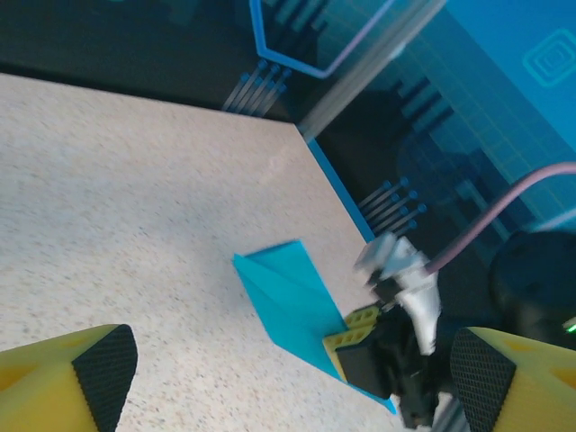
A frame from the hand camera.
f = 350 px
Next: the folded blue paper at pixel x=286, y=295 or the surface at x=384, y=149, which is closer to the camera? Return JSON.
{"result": "folded blue paper at pixel x=286, y=295"}
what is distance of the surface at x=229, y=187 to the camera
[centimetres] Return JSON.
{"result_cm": 61.6}
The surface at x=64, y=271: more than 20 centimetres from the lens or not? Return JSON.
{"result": true}
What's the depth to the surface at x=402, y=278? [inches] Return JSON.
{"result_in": 9.2}
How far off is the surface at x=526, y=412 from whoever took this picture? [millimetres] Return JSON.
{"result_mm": 66}
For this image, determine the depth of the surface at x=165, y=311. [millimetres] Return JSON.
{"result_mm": 417}
